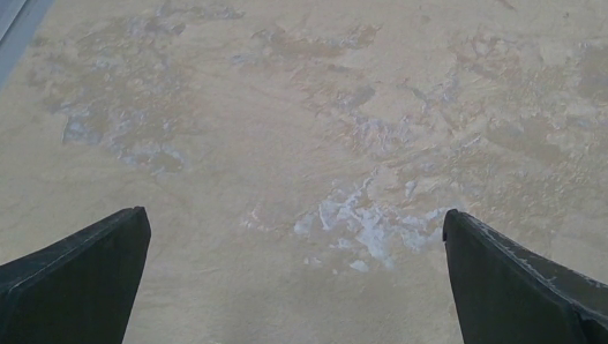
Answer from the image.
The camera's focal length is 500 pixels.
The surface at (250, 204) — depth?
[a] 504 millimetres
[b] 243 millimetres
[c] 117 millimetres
[b] 243 millimetres
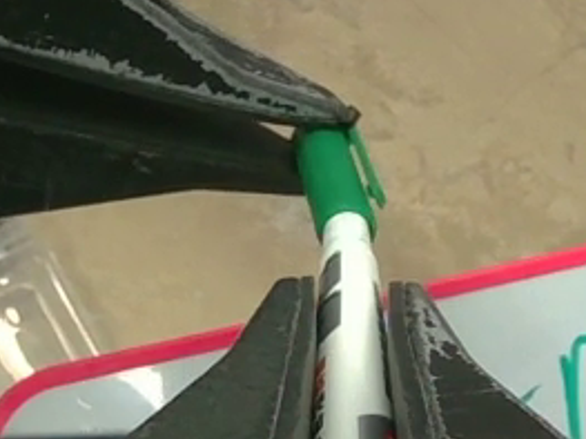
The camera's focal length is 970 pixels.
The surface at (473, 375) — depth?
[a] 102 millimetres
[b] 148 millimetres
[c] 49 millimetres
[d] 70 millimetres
[a] 102 millimetres
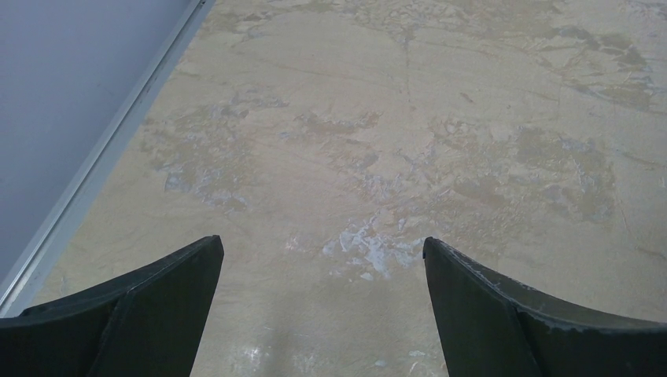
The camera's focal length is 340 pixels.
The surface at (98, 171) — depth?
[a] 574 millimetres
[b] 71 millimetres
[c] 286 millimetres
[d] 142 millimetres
[c] 286 millimetres
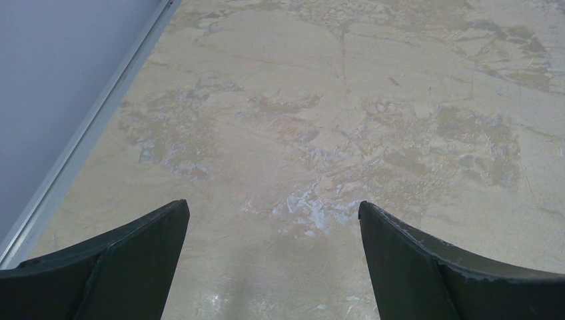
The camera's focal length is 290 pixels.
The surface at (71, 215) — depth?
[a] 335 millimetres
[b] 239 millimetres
[b] 239 millimetres
